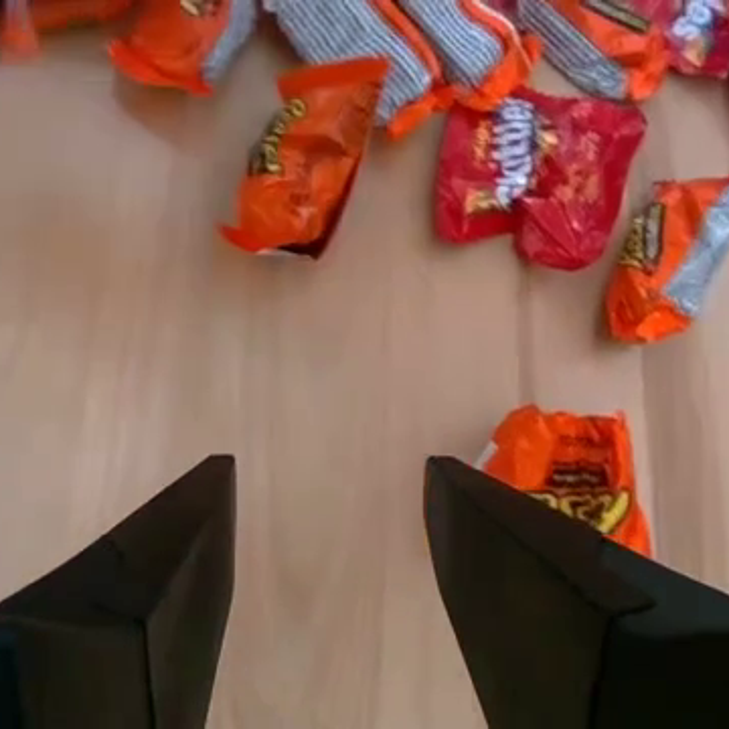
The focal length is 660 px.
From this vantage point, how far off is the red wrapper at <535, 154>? 0.226 m from the camera.
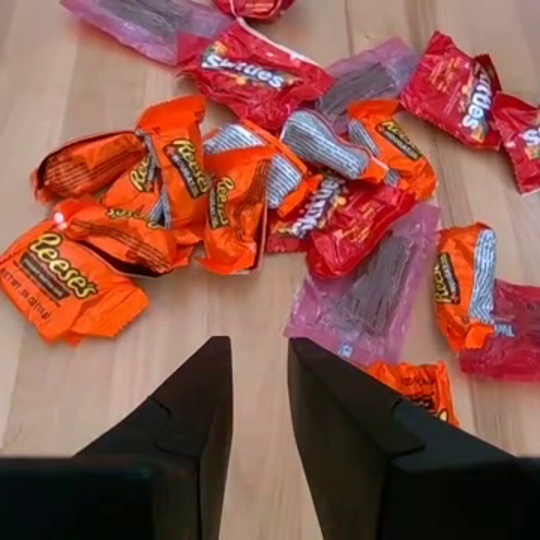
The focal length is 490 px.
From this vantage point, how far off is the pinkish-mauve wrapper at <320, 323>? 0.263 m from the camera.
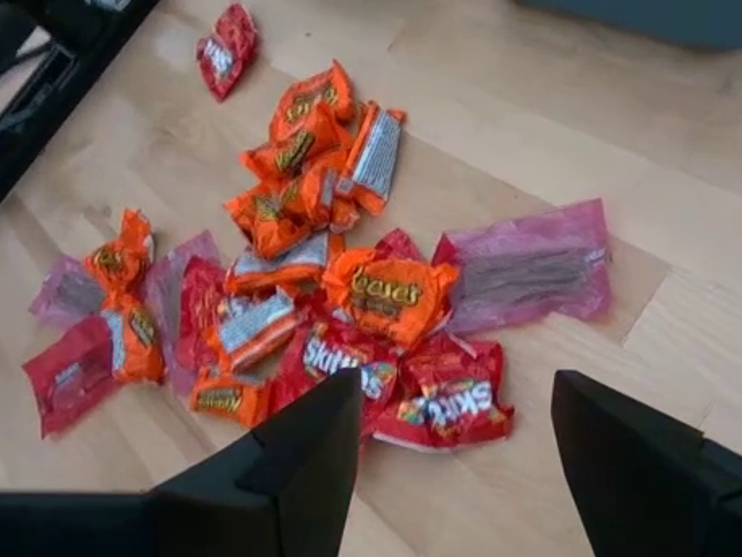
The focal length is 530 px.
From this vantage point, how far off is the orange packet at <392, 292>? 0.278 m from the camera.
